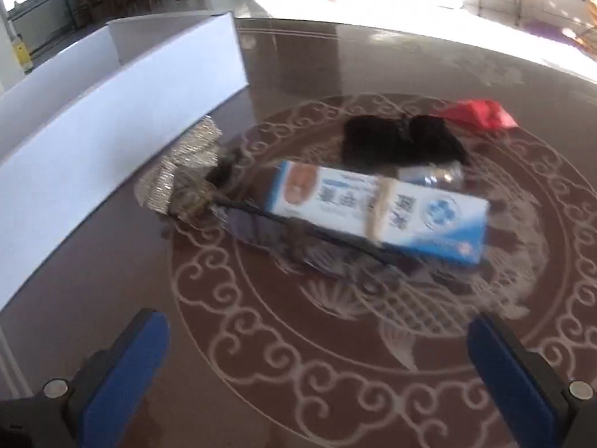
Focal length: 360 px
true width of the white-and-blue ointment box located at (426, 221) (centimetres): 3.6
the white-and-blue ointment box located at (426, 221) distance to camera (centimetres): 19.3
